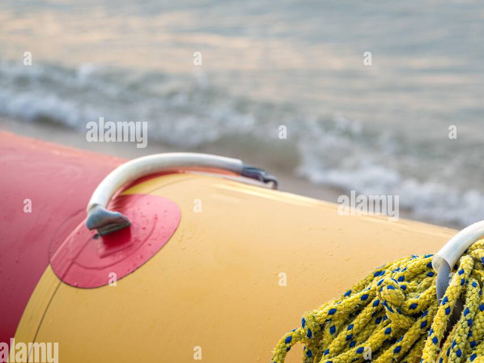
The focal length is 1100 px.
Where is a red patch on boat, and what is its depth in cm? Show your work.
Pixel: (115, 246)
Endpoints: (56, 275), (177, 207)
Size in pixels = √((177 - 56)² + (275 - 207)²) = 139 px
True size ≈ 18.1 cm
Depth = focal length × true size / size in pixels = 1100 × 18.1 / 139 = 143.2 cm
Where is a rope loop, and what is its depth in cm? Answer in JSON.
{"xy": [451, 349], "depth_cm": 116.6}
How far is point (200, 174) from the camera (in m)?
1.624
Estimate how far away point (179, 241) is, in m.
1.418
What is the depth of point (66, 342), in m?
1.379
